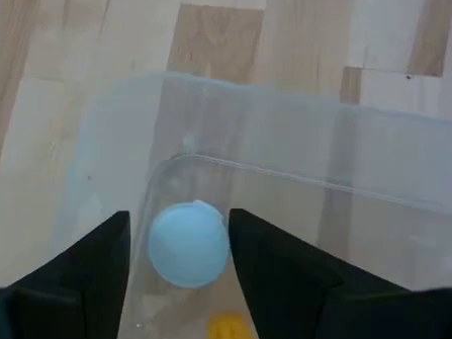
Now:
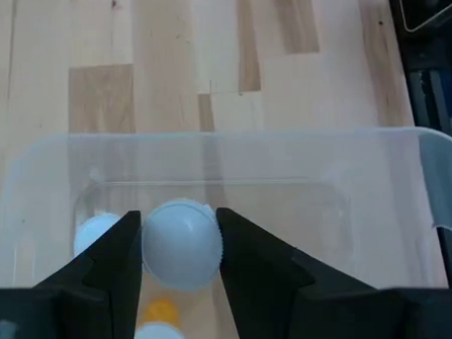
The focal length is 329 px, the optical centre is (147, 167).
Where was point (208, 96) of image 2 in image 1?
[359, 71]
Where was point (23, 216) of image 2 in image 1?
[91, 170]
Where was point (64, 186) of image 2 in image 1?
[145, 147]
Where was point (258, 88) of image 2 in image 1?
[438, 73]
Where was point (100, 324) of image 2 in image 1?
on the gripper
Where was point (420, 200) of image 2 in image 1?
out of view
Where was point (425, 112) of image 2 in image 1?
out of view
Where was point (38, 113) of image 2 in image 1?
[133, 53]
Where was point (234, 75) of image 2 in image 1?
[404, 48]
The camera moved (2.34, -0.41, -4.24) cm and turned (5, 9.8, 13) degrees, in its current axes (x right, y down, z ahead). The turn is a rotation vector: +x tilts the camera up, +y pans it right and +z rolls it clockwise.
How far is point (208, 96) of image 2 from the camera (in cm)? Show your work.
Same point in image 1: (359, 71)
Lens distortion: small
Corrected for the turn = (359, 71) rotated by (-5, -9.8, -13) degrees = (263, 73)
Parallax in x = 263 − 208 = 55 px
Pixels from centre = 263 − 147 = 116 px
Depth = (focal length × move right − pixels from centre × move ahead) / parallax = (329 × 2.34 − 116 × (-4.24)) / 55 = (769.86 − (-491.84)) / 55 = 1261.7 / 55 = 22.9 cm
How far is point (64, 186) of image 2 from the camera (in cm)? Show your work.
Same point in image 1: (145, 147)
Lens distortion: small
Corrected for the turn = (145, 147) rotated by (-5, -9.8, -13) degrees = (87, 183)
Parallax in x = 87 − 64 = 23 px
Pixels from centre = 87 − 147 = -60 px
Depth = (focal length × move right − pixels from centre × move ahead) / parallax = (329 × 2.34 − (-60) × (-4.24)) / 23 = (769.86 − 254.4) / 23 = 515.46 / 23 = 22.4 cm
